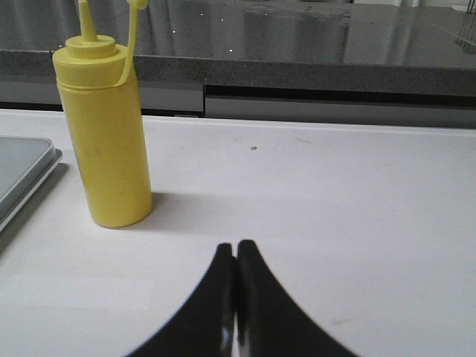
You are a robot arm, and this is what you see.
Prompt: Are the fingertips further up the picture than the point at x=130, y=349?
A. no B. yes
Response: B.

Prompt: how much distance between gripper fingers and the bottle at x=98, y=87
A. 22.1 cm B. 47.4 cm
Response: A.

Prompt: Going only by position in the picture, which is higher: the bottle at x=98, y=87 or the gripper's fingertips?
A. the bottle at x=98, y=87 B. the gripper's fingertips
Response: A.

